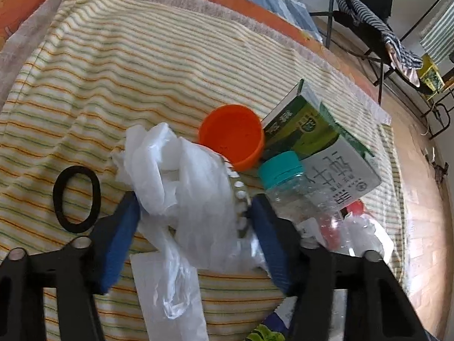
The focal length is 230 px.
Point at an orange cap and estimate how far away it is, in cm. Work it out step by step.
Pixel: (233, 132)
Edge pixels: (208, 114), (261, 153)
Size in pixels = sqrt((261 - 208)**2 + (153 - 114)**2) = 66 px
Real size ~ 4.7 cm
Distance from the camera = focal length * real size / size in pixels = 230 * 4.7 / 66 = 16.4 cm
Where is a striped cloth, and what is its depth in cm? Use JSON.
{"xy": [115, 63], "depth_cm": 18.2}
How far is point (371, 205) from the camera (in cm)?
23.0
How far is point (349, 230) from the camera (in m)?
0.132
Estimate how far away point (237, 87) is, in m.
0.220
